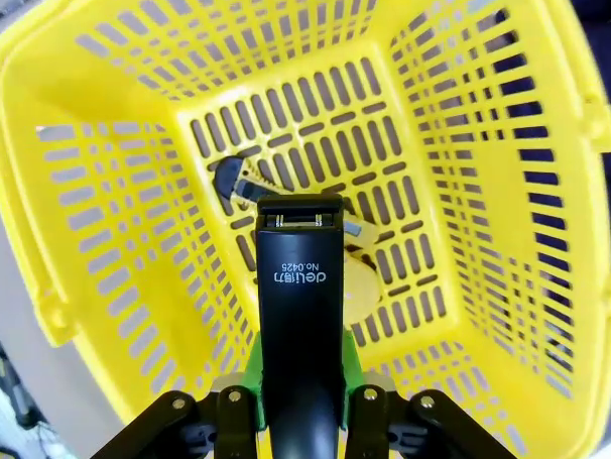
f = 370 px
which is deeper the surface at (557, 319) or the black stapler at pixel (299, 323)
Answer: the surface at (557, 319)
dist the black stapler at pixel (299, 323) to the surface at (375, 14)?
Answer: 22.3 cm
So how far away from us is the surface at (295, 18) in this picture?
Answer: 20.4 cm
Please tell me the depth of the surface at (56, 368) as seen from the camera.
Answer: 35.0 cm
Depth comparison between the surface at (204, 58) and the surface at (295, 457): which is farther?
Answer: the surface at (204, 58)
what's the real distance the surface at (56, 368) to the surface at (295, 18)
Answer: 44.7 cm
